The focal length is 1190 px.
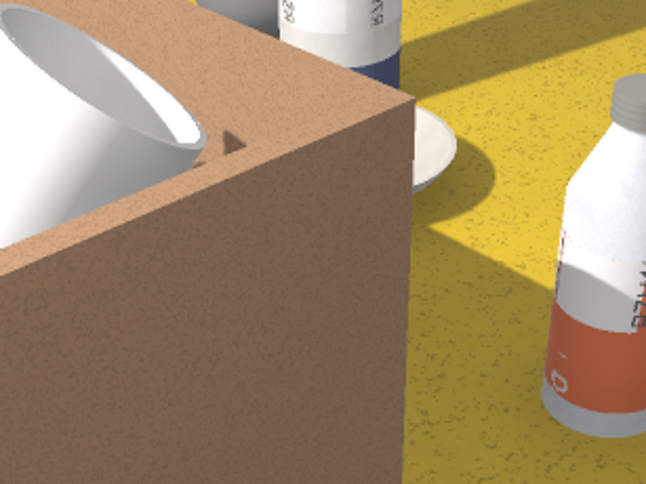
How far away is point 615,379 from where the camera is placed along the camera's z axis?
55.8 cm

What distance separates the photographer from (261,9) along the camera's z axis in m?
0.96

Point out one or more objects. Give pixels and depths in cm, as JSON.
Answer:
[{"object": "bottle", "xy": [623, 266], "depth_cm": 52.6}]

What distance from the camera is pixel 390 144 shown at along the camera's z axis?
0.39m

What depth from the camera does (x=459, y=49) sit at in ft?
3.20

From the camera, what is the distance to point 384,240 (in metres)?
0.40
